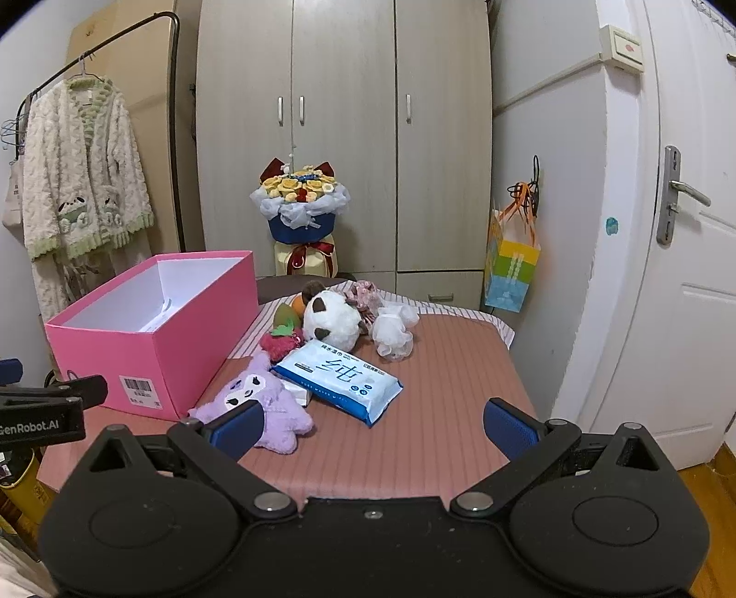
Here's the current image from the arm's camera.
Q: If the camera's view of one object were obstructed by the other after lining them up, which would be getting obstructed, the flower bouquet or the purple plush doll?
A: The flower bouquet
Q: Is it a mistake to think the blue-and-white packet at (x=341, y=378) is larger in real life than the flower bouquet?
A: Yes
